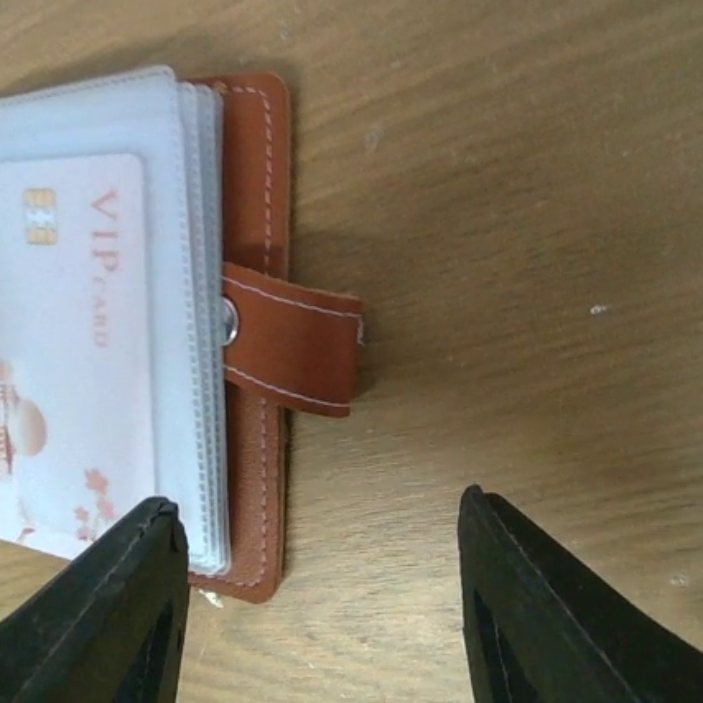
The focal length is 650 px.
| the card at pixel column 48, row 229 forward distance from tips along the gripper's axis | 0.054 m |
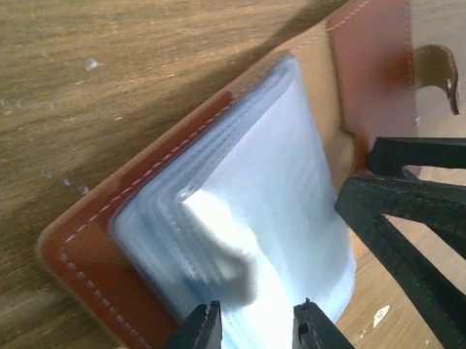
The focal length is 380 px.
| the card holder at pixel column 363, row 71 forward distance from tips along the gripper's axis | 0.079 m |
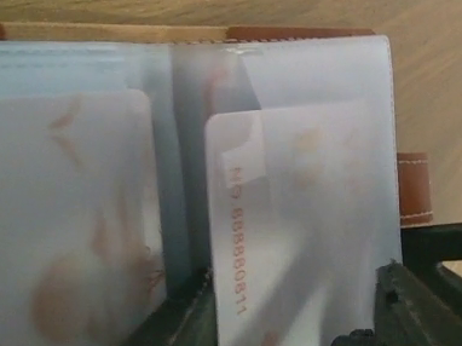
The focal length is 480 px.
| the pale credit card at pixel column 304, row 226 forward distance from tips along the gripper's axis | 0.010 m |
